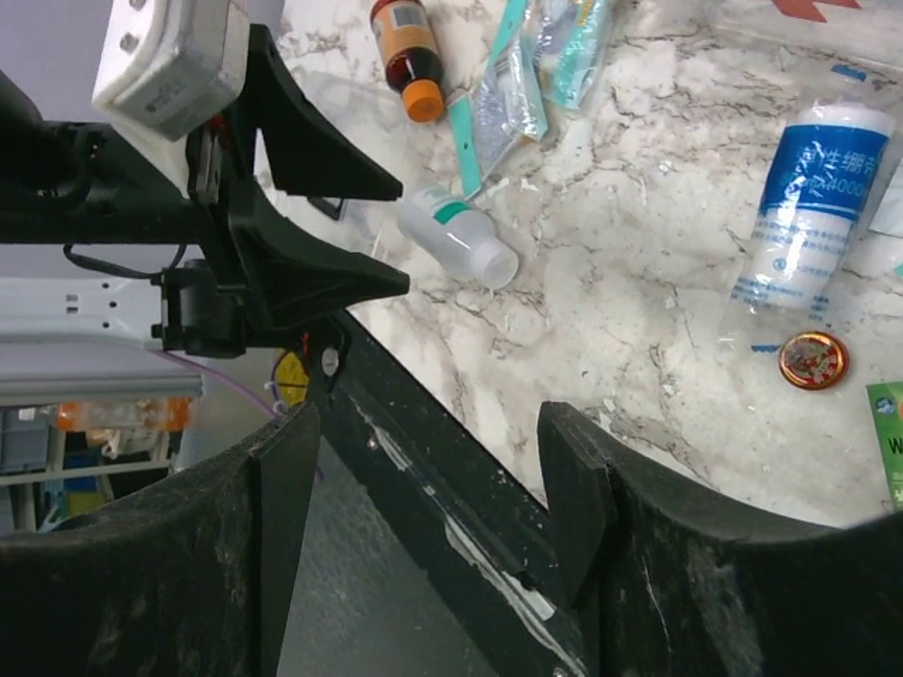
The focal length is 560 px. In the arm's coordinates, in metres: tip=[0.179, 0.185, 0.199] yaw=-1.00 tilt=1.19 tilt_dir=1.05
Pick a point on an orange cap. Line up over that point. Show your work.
Orange cap: at (421, 98)
Going straight down, the gripper lands at: (724, 396)
Offset right in the image: about -0.188 m
Offset up in the image: about 0.217 m
Image right, in the arm's axes = (cos(yaw), sin(yaw)) = (cos(-1.00), sin(-1.00)) = (0.540, -0.841)
Image up, in the arm's axes = (-sin(yaw), cos(yaw)) = (0.841, 0.540)
Move = offset right * image right + offset up * image up = -0.188 * (0.540, -0.841) + 0.217 * (0.841, 0.540) = (0.081, 0.275) m
Goal = tip + move = (0.179, 0.185) + (0.081, 0.275) = (0.260, 0.460) m
Distance to move = sqrt(0.081^2 + 0.275^2) = 0.287 m
Lined up before moving (within 0.02 m)? 0.287 >= 0.02, so no
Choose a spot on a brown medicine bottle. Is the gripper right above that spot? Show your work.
Brown medicine bottle: at (402, 31)
Going straight down, the gripper lands at: (724, 396)
Offset right in the image: about -0.200 m
Offset up in the image: about 0.272 m
Image right, in the arm's axes = (cos(yaw), sin(yaw)) = (cos(-1.00), sin(-1.00)) = (0.540, -0.841)
Image up, in the arm's axes = (-sin(yaw), cos(yaw)) = (0.841, 0.540)
Move = offset right * image right + offset up * image up = -0.200 * (0.540, -0.841) + 0.272 * (0.841, 0.540) = (0.121, 0.315) m
Goal = tip + move = (0.179, 0.185) + (0.121, 0.315) = (0.300, 0.500) m
Distance to move = sqrt(0.121^2 + 0.315^2) = 0.337 m
Lined up (within 0.02 m)? 0.337 >= 0.02, so no
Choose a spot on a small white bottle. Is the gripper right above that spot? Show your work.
Small white bottle: at (456, 233)
Going straight down, the gripper lands at: (724, 396)
Offset right in the image: about -0.147 m
Offset up in the image: about 0.106 m
Image right, in the arm's axes = (cos(yaw), sin(yaw)) = (cos(-1.00), sin(-1.00)) = (0.540, -0.841)
Image up, in the arm's axes = (-sin(yaw), cos(yaw)) = (0.841, 0.540)
Move = offset right * image right + offset up * image up = -0.147 * (0.540, -0.841) + 0.106 * (0.841, 0.540) = (0.010, 0.181) m
Goal = tip + move = (0.179, 0.185) + (0.010, 0.181) = (0.189, 0.366) m
Distance to move = sqrt(0.010^2 + 0.181^2) = 0.181 m
Lined up (within 0.02 m)? 0.181 >= 0.02, so no
